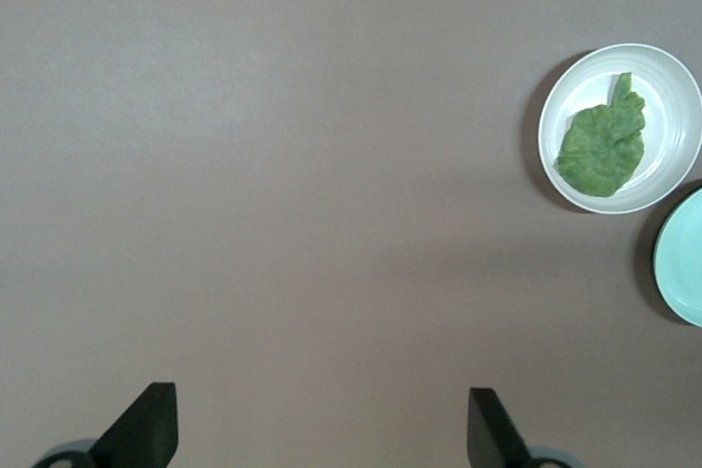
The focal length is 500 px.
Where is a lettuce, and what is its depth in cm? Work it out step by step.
Position in the image: (602, 142)
Endpoints: (567, 182), (643, 105)
Size in pixels = √((643 − 567)² + (182 − 105)²) = 108 px
Physical size ≈ 12.5 cm
Depth = focal length × physical size / size in pixels = 500 × 12.5 / 108 = 57.9 cm
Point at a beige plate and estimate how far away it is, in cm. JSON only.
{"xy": [675, 104], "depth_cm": 58.3}
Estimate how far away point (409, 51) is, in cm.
57.7
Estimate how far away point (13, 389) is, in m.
0.643
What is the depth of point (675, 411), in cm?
67.5
